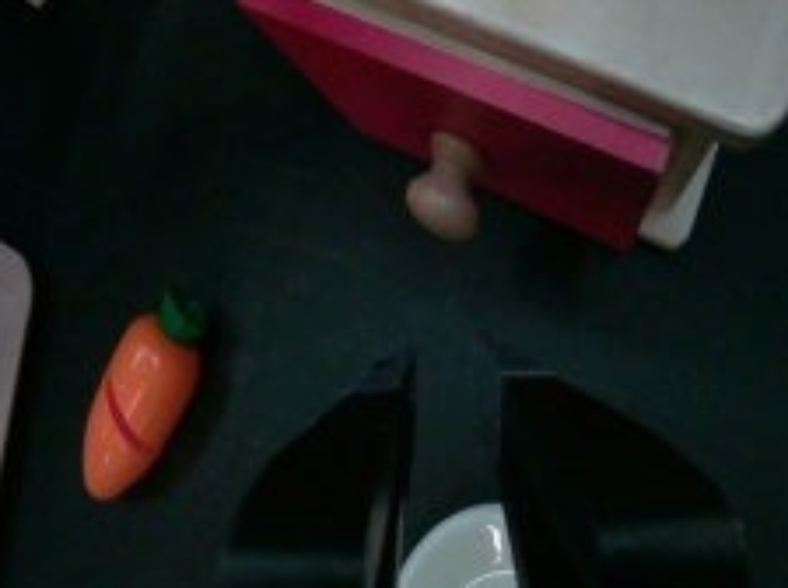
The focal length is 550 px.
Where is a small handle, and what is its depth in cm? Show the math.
Location: (439, 201)
Edge pixels: (411, 184), (471, 188)
Apparent span = sqrt((471 - 411)**2 + (188 - 184)**2) = 60 px
Actual span ~ 1.9 cm
Distance from the camera = focal length * actual span / apparent span = 550 * 1.9 / 60 = 17.4 cm
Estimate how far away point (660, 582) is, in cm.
7.1
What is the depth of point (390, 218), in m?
0.251
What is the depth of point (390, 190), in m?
0.252
